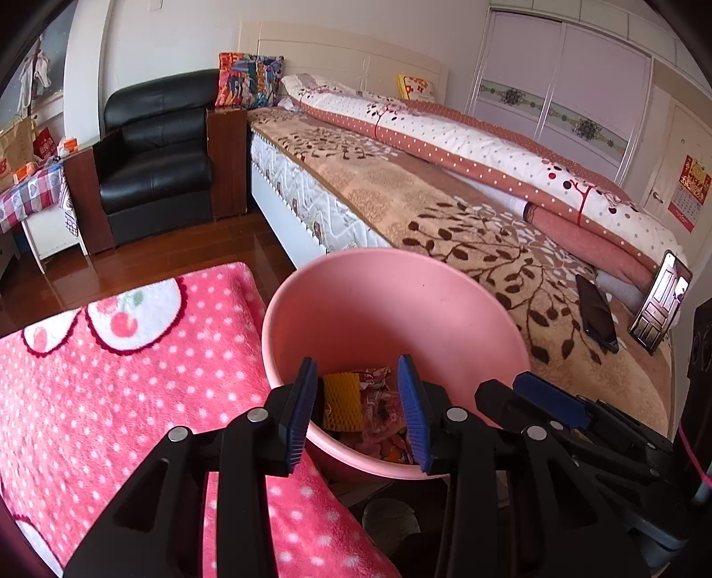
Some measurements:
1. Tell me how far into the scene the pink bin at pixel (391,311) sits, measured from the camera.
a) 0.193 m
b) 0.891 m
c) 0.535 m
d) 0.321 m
d) 0.321 m
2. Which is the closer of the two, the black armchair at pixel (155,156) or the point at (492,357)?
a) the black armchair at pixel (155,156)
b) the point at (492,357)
b) the point at (492,357)
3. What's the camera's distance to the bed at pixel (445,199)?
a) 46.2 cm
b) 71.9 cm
a) 46.2 cm
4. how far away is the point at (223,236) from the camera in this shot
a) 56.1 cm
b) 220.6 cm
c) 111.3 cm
c) 111.3 cm
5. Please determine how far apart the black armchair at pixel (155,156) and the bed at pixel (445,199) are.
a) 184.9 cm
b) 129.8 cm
b) 129.8 cm
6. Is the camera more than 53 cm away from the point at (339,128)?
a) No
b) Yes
b) Yes
